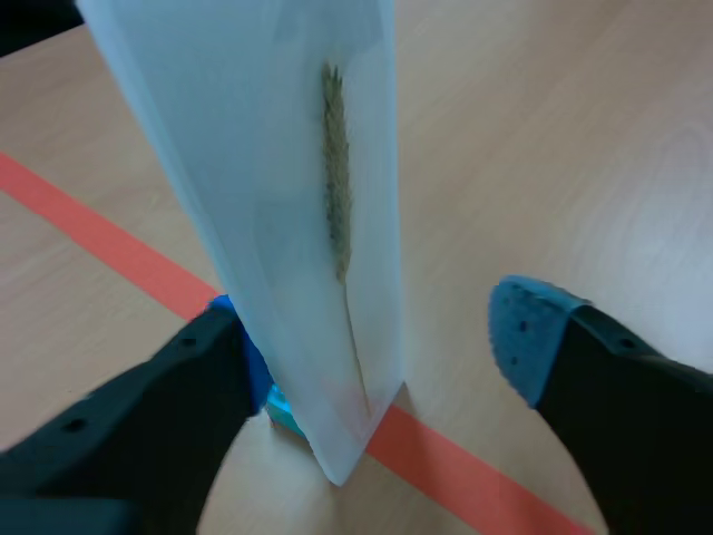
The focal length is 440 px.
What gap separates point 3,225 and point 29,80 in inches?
6.74

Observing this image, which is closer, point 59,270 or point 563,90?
point 59,270

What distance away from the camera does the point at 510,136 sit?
0.816 ft

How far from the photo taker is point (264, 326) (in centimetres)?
8.6

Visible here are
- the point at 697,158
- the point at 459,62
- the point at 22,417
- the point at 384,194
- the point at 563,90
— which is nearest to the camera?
the point at 384,194

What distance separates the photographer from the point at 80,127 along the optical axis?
11.36 inches

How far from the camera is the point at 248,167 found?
6.9cm

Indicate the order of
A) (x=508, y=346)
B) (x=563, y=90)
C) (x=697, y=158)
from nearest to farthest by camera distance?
(x=508, y=346) < (x=697, y=158) < (x=563, y=90)

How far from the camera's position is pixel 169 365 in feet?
0.278

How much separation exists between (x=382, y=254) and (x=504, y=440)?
83 mm

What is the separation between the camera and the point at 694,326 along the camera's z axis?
0.552ft

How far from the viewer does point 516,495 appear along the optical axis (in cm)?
13.8

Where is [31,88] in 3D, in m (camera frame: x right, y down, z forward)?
(-0.248, -0.142, 0.327)

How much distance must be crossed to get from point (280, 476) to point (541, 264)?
13.7cm

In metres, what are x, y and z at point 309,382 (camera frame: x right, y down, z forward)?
(-0.012, 0.026, 0.105)

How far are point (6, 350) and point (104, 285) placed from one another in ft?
0.150

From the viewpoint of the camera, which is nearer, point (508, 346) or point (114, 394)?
point (114, 394)

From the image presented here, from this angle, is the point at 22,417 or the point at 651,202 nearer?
the point at 22,417

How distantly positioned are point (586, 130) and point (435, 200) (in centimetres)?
10.4

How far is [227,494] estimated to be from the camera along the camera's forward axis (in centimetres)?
14.4

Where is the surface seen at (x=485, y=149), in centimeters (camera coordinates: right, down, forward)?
(6.9, -7.0, 24.3)

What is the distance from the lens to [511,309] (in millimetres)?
124

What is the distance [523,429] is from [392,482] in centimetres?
4.8
